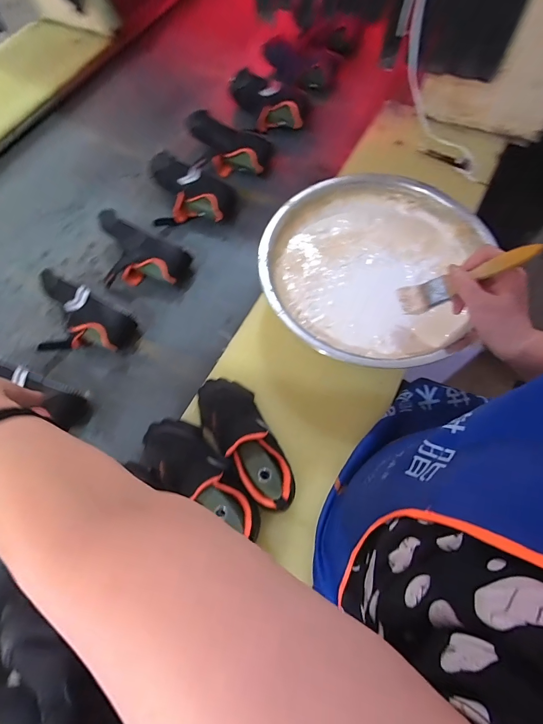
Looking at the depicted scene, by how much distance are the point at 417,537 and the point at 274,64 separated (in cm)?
114.1

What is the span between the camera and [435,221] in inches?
22.08

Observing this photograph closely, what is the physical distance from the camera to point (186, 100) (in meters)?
1.089

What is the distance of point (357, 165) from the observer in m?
0.768

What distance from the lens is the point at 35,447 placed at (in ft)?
0.837

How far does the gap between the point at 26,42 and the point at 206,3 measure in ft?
1.731

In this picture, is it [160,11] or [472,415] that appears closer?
[472,415]

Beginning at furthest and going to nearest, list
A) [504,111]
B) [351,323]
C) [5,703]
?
1. [504,111]
2. [351,323]
3. [5,703]

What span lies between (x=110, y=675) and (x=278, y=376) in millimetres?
415

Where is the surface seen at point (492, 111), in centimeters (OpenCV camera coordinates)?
(43.7, -49.6, 69.5)

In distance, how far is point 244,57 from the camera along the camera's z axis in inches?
37.19

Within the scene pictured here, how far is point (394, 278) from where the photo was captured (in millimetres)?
536

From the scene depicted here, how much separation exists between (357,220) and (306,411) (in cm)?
32.7

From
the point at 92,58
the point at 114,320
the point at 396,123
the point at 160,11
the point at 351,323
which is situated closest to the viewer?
the point at 351,323

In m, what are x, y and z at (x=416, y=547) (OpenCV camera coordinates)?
(0.093, 0.119, 0.225)

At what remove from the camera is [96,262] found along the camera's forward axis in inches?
28.83

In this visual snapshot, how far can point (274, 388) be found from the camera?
0.548 m

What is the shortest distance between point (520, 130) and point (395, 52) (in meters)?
0.293

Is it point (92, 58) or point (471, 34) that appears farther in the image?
point (92, 58)

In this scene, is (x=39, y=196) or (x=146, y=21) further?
(x=146, y=21)

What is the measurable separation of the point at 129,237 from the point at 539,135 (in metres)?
0.823

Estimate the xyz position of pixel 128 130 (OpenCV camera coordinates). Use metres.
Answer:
(-0.414, -0.672, 1.019)

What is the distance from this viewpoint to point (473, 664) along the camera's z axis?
0.144 metres
